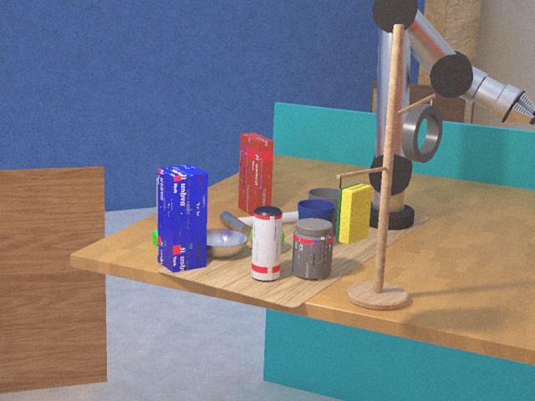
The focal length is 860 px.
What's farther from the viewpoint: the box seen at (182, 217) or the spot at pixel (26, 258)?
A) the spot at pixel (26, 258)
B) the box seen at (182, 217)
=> A
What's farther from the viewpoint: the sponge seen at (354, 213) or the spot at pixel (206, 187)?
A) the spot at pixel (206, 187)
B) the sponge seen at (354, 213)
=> A
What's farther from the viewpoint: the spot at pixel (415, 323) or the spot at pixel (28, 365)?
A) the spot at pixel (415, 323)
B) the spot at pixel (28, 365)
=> B
